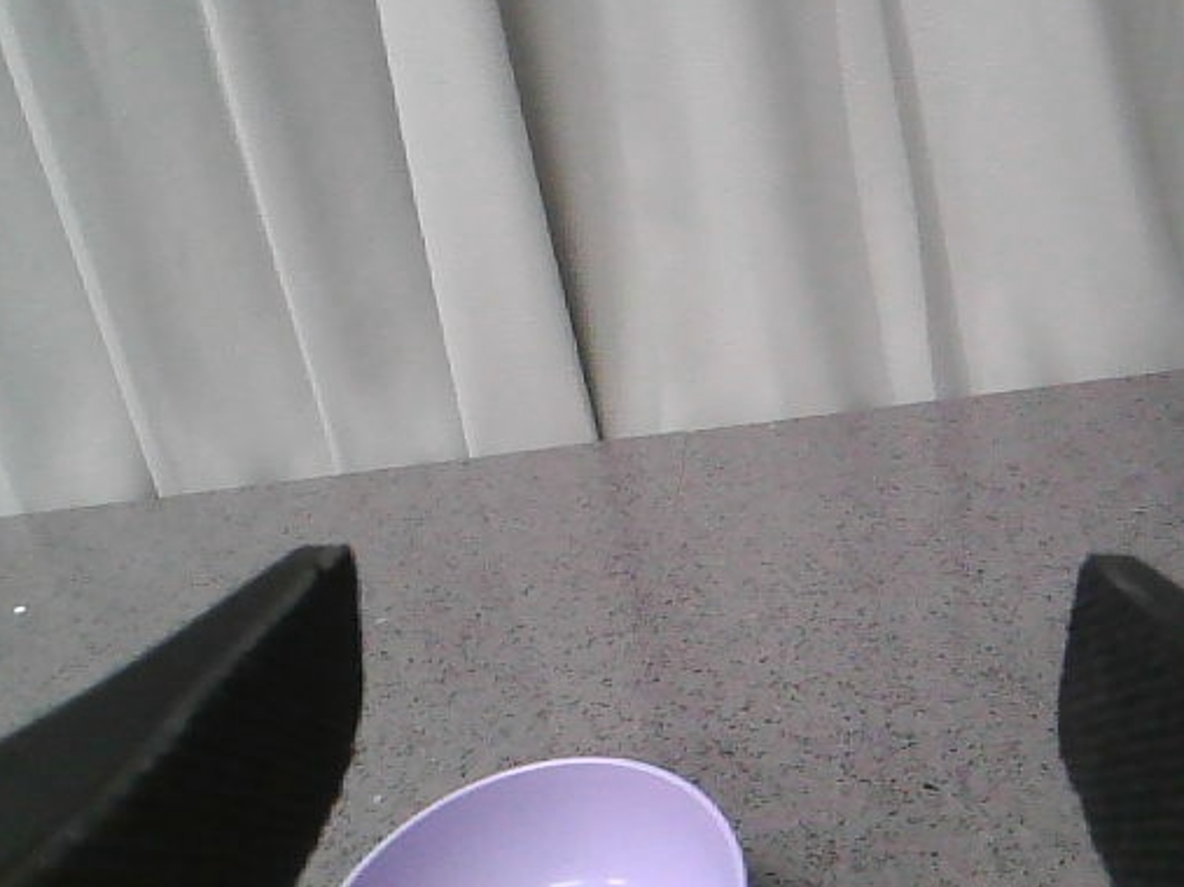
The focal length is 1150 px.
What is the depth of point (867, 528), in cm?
63.5
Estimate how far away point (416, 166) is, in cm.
74.3
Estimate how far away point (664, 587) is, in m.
0.612
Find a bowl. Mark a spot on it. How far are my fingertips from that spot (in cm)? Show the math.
Where the fingertips would meet: at (723, 632), depth ≈ 12.0 cm
Bowl: at (587, 848), depth ≈ 40.3 cm
Ahead = object depth − fingertip depth = 40.3 − 12.0 = 28.3 cm
Right of the fingertips ≈ -4.7 cm
Down from the fingertips ≈ 14.5 cm
Distance = √(ahead² + right² + down²) = √(28.3² + (-4.7)² + 14.5²) = 32.1 cm
